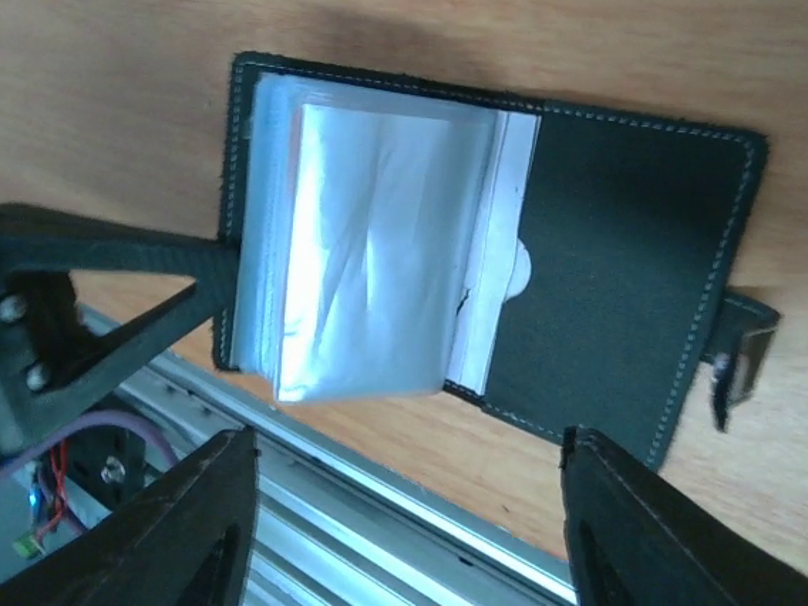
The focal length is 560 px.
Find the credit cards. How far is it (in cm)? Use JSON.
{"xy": [383, 251], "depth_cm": 16.8}
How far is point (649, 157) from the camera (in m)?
0.151
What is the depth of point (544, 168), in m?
0.166
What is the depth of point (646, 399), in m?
0.163
